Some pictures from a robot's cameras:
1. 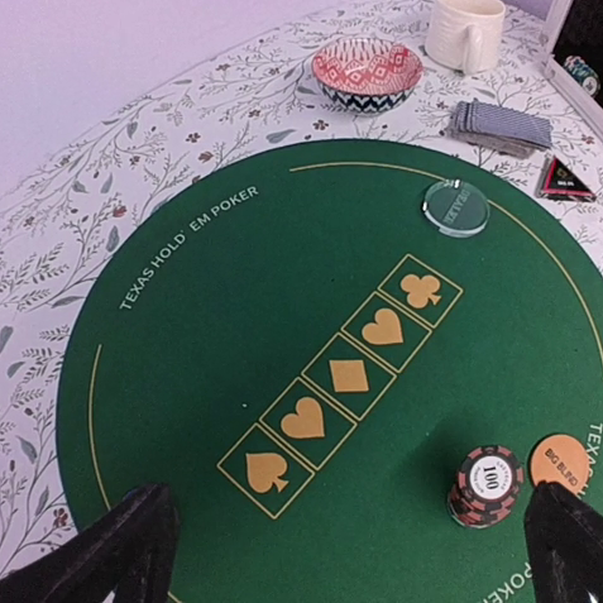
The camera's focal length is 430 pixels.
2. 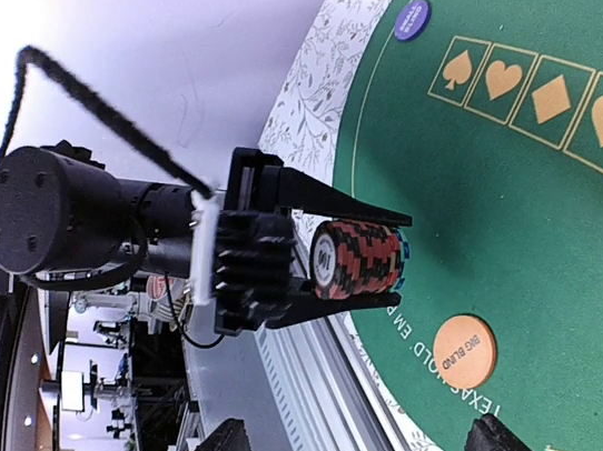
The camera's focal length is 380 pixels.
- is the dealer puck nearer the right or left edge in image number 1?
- Right.
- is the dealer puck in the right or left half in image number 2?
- Right.
